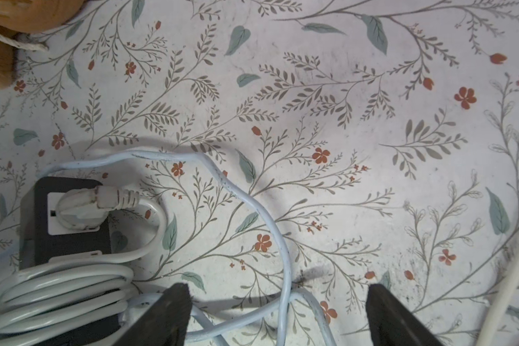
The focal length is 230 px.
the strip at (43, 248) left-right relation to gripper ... Left
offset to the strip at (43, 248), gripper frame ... Left: 7.1 inches / down: 1.6 inches / forward: 2.6 inches
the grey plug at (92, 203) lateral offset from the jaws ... Left: 5.9 inches
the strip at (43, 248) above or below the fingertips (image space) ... Above
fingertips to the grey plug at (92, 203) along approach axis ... 3.5 inches
